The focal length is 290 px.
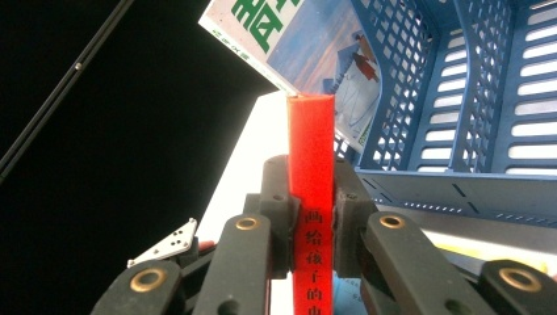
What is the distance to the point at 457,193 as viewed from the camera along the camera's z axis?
9.01 inches

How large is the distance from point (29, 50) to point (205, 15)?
3.911 feet

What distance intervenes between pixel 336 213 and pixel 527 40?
1.207 ft

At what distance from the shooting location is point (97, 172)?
1194 millimetres

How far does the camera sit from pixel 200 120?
150.5cm

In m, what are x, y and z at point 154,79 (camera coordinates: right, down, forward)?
(-0.586, -0.374, 1.345)

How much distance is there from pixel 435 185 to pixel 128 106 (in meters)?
1.34

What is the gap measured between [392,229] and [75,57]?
1.43 meters

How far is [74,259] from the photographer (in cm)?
113.9

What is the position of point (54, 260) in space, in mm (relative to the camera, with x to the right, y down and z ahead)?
(-864, 395, 1094)

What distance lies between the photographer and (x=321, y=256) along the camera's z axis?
0.09 m

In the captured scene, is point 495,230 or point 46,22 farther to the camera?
point 46,22

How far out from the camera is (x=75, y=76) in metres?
1.13

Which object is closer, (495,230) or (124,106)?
(495,230)

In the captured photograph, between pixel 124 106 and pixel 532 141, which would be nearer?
pixel 532 141

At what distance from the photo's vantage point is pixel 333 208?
0.09 m

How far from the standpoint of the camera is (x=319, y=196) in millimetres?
86
